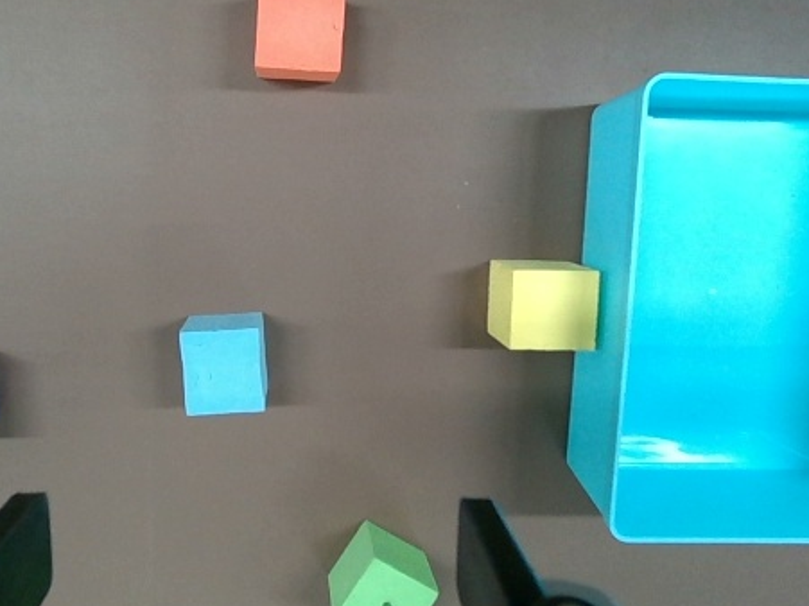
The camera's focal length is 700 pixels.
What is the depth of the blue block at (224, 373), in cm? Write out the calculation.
Real size: about 7.1 cm
Endpoints: (221, 316), (227, 413)
Size in the image = sqrt((227 - 221)^2 + (413 - 316)^2) = 97 px
Distance = focal length * real size / size in the image = 700 * 7.1 / 97 = 51.2 cm
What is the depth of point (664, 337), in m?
0.563
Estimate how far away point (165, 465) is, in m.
0.568
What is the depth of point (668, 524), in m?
0.490
